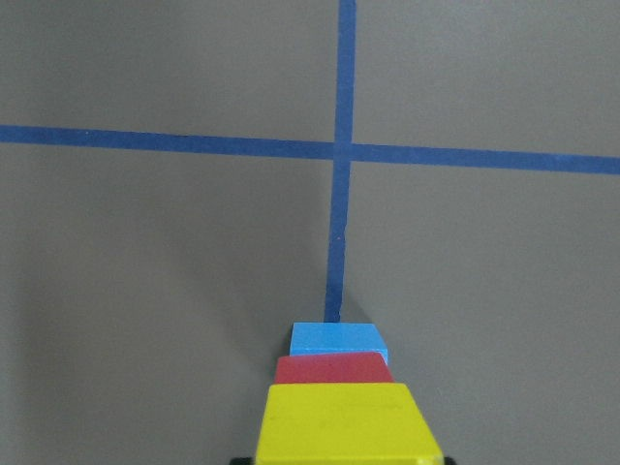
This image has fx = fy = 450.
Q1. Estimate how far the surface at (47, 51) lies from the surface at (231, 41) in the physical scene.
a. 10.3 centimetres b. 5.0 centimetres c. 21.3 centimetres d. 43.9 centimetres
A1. a.

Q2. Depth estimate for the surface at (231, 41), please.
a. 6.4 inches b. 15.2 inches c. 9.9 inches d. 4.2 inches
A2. c.

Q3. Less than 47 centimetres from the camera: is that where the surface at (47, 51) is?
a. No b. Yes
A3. b.

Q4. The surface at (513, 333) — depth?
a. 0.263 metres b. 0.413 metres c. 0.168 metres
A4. a.

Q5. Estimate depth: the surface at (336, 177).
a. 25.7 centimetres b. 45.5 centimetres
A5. a.

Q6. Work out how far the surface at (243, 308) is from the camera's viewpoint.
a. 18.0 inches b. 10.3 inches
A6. b.

